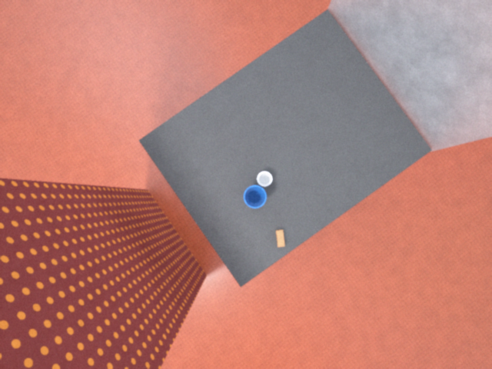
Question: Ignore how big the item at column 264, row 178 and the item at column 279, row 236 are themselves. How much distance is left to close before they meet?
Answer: 0.141 m

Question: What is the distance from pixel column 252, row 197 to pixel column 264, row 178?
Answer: 0.069 m

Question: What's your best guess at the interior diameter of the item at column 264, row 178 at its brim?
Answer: 0.037 m

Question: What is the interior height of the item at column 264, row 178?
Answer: 0.029 m

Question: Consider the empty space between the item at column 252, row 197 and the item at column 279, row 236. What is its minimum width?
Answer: 0.099 m

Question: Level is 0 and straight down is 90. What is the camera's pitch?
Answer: 87 deg

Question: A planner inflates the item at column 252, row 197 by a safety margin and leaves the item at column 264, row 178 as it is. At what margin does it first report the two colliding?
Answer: 0.013 m

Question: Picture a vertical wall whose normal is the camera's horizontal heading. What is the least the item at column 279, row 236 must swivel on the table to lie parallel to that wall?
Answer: 84 deg

